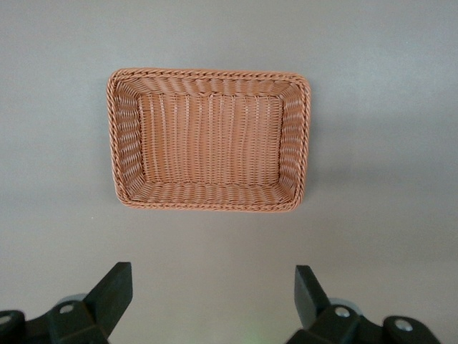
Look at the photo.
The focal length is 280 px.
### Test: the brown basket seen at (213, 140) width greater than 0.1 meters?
yep

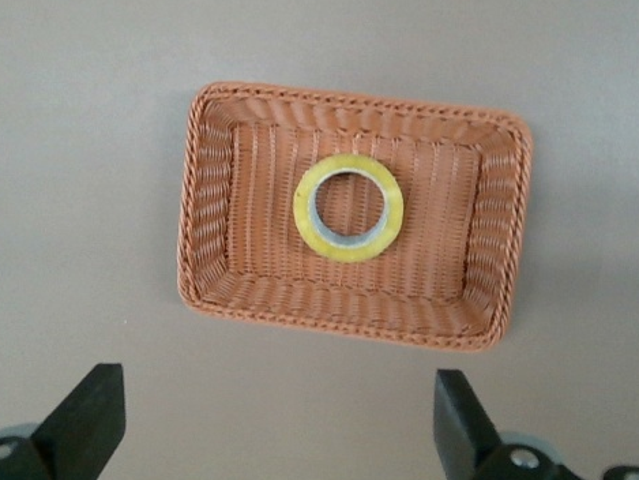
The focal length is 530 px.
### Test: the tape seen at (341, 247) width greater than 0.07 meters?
yep

